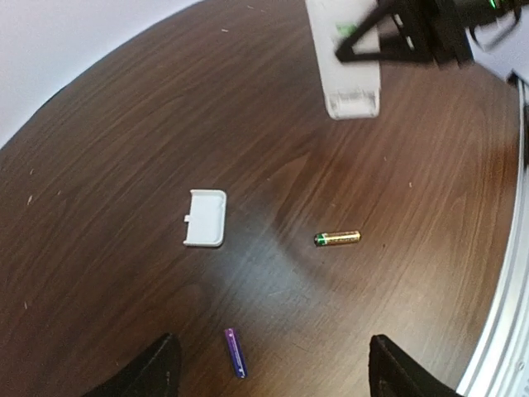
<question>Is the gold battery at (x=348, y=237) offset to the right relative to the end effector?</question>
<answer>yep</answer>
<question>Is the slim dark purple battery at (x=237, y=359) over to the right of my hand?</question>
<answer>nope</answer>
<question>Please state whether the slim dark purple battery at (x=237, y=359) is down or up from the gold battery at (x=348, y=237) in the image frame.</question>
<answer>down</answer>
